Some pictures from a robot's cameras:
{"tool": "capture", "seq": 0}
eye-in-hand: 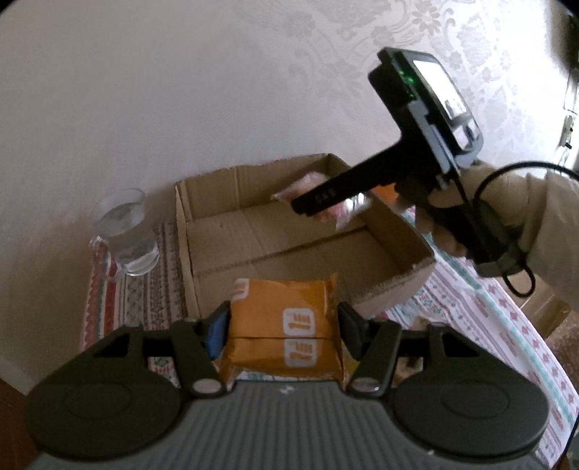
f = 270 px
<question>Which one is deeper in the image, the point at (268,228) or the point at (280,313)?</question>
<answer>The point at (268,228)</answer>
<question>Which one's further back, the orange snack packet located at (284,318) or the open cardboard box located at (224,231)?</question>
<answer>The open cardboard box</answer>
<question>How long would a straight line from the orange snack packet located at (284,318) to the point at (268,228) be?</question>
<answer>267 millimetres</answer>
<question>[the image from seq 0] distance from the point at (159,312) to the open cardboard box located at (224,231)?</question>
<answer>149 millimetres</answer>
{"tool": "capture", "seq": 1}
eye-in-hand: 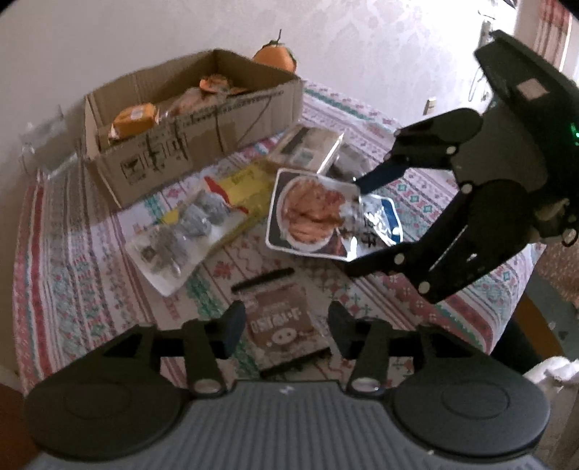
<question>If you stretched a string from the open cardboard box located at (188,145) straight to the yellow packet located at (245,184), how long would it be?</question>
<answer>73 millimetres</answer>
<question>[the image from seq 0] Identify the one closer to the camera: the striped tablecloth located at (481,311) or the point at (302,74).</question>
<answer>The striped tablecloth located at (481,311)</answer>
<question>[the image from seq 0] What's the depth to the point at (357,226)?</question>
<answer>375 millimetres</answer>
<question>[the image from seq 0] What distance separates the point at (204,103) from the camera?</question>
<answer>312 millimetres</answer>
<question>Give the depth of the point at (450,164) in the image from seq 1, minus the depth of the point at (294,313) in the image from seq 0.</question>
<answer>25 millimetres</answer>
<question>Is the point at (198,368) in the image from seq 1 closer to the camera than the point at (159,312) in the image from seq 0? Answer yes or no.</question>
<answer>Yes</answer>
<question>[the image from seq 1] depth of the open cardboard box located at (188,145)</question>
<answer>246 millimetres</answer>
